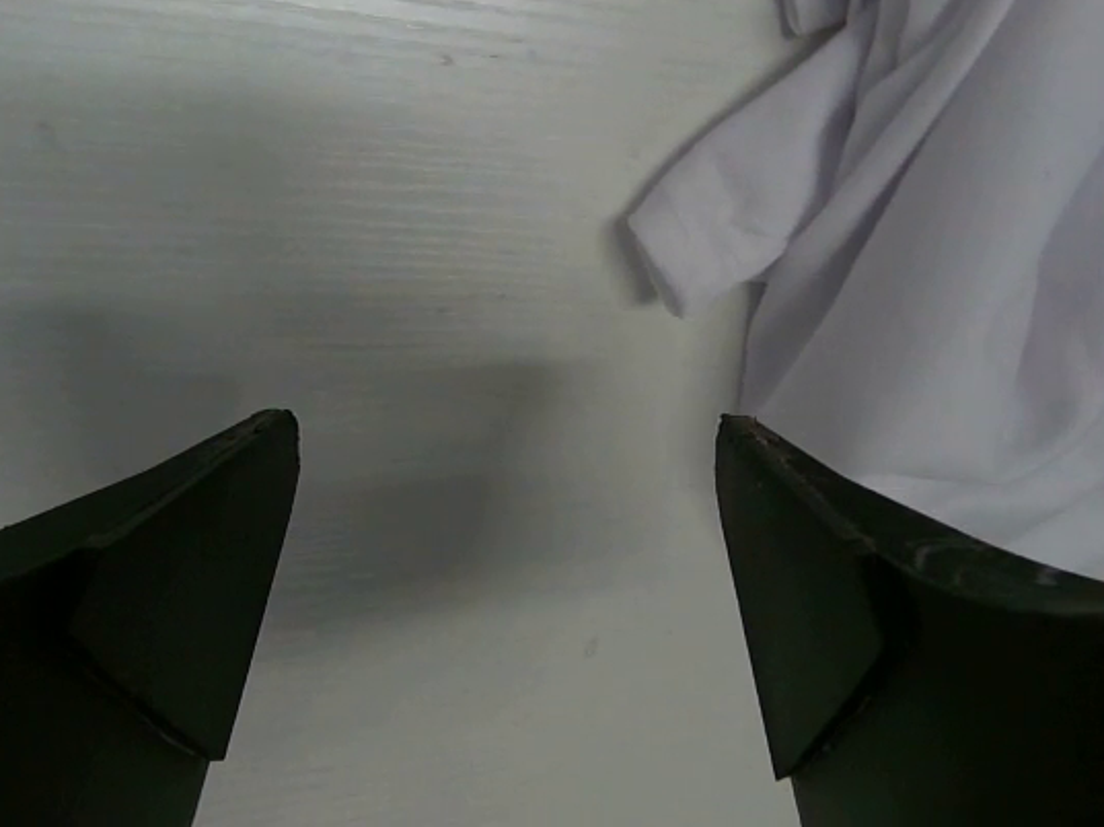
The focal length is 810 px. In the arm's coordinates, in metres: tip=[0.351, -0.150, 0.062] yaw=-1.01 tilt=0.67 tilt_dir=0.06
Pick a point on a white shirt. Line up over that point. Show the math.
White shirt: at (979, 233)
Spot straight below the gripper: (439, 354)
Error right in the image ≈ 0.098 m
Error up in the image ≈ 0.032 m
Image right, in the arm's axes = (cos(yaw), sin(yaw)) = (cos(-1.01), sin(-1.01)) = (0.532, -0.847)
Image up, in the arm's axes = (-sin(yaw), cos(yaw)) = (0.847, 0.532)
Move = error right × image right + error up × image up = 0.098 × (0.532, -0.847) + 0.032 × (0.847, 0.532) = (0.079, -0.066) m
Target = tip + move = (0.351, -0.150) + (0.079, -0.066) = (0.430, -0.216) m
Distance to move = √(0.079² + (-0.066)²) = 0.103 m
Lined up already (within 0.02 m)? 0.103 ≥ 0.02, so no
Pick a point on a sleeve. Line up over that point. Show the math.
Sleeve: at (722, 233)
Spot straight below the gripper: (439, 354)
Error right in the image ≈ 0.065 m
Error up in the image ≈ 0.028 m
Image right, in the arm's axes = (cos(yaw), sin(yaw)) = (cos(-1.01), sin(-1.01)) = (0.532, -0.847)
Image up, in the arm's axes = (-sin(yaw), cos(yaw)) = (0.847, 0.532)
Move = error right × image right + error up × image up = 0.065 × (0.532, -0.847) + 0.028 × (0.847, 0.532) = (0.058, -0.040) m
Target = tip + move = (0.351, -0.150) + (0.058, -0.040) = (0.409, -0.190) m
Distance to move = √(0.058² + (-0.040)²) = 0.070 m
Lined up already (within 0.02 m)? 0.070 ≥ 0.02, so no
